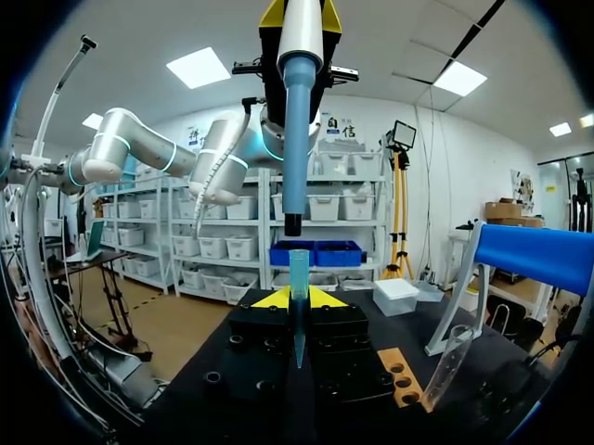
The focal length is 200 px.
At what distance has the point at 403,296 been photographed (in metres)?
0.45

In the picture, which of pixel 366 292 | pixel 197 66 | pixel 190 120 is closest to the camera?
pixel 366 292

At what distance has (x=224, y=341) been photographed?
0.35 meters

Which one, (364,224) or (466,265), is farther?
(364,224)

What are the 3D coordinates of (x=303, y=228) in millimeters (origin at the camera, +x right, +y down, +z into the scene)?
(34, 143, 2327)

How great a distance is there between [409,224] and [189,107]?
11.697ft

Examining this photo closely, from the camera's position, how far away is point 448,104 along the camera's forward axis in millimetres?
1927

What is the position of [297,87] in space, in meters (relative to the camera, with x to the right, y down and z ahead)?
(-0.002, -0.063, 0.081)

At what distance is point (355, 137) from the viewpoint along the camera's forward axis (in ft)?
7.47

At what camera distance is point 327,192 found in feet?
7.05

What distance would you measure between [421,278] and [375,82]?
2.62 meters

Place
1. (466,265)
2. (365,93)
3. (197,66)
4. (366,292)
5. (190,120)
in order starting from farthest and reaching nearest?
(190,120), (365,93), (197,66), (366,292), (466,265)

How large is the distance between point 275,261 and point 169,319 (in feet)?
4.15

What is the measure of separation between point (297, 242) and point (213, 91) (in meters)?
2.30

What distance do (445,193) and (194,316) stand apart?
3426 mm

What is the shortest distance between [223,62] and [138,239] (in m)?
2.71

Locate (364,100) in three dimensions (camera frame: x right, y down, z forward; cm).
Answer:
(87.2, -160.1, 226.4)

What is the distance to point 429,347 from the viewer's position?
26.4 centimetres

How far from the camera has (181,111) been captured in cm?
238.2

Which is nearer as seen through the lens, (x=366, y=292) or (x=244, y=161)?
(x=244, y=161)

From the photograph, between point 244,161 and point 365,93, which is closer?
point 244,161

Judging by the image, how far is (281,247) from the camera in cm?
202.4

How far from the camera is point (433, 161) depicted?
220.9 cm
